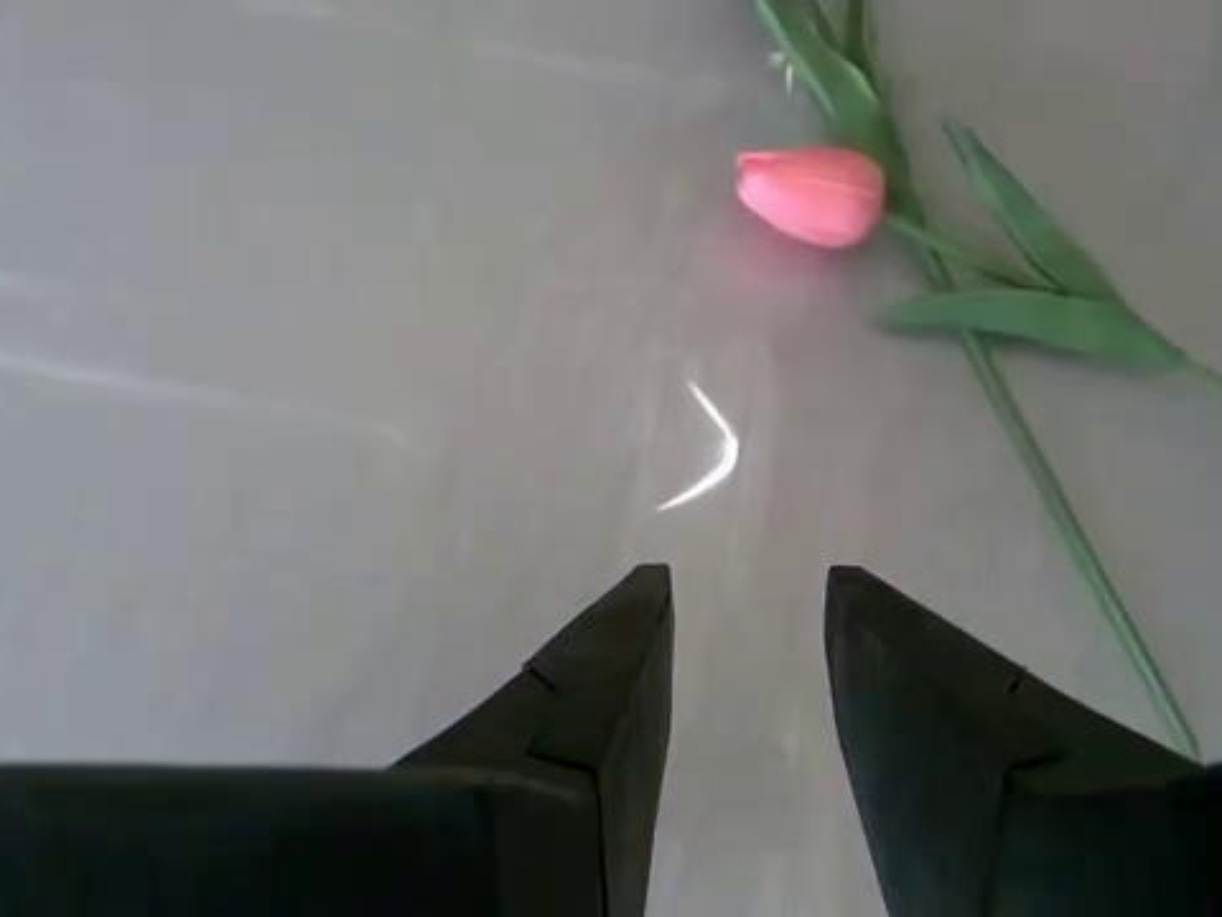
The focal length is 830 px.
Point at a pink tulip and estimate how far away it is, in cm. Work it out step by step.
Pixel: (813, 194)
Opposite edges: (739, 198), (884, 198)
Span in the image = 884 − 739 = 145 px
Real span ≈ 4.5 cm
Distance = focal length × real span / span in the image = 830 × 4.5 / 145 = 25.8 cm
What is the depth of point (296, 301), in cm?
25.3
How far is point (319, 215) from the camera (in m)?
0.262
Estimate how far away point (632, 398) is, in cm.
25.4
